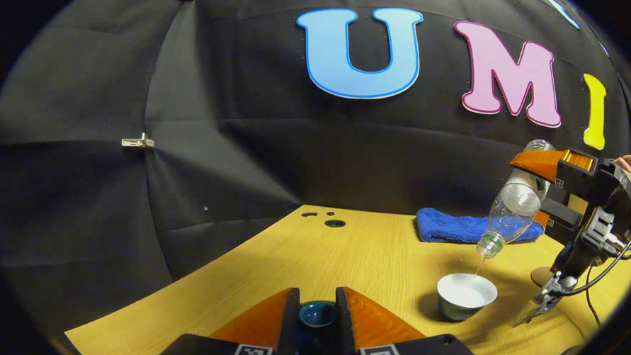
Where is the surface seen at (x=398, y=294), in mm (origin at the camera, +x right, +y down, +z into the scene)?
(119, 188, 268)

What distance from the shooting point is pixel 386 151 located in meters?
0.567

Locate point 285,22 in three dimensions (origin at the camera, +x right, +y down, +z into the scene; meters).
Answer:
(-0.084, -0.506, 0.502)

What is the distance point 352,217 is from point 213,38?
78.8 centimetres

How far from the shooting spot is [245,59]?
0.569 m

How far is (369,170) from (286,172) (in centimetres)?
24.9

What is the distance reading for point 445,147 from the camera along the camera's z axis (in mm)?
507

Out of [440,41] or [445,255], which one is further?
[440,41]

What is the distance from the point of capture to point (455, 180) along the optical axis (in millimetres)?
528

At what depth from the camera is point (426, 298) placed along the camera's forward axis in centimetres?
24.8

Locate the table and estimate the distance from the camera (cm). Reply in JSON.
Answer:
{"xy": [284, 259], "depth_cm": 37.7}

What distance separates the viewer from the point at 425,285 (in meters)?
0.283

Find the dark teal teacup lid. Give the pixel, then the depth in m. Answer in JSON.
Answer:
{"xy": [317, 315], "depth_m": 0.113}

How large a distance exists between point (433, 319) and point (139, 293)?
0.768 metres

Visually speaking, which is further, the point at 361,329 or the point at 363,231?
the point at 363,231

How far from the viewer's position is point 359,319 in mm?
94

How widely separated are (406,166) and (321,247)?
0.326 m

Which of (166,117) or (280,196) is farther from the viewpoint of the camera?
(280,196)

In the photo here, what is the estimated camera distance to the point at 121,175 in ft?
1.480
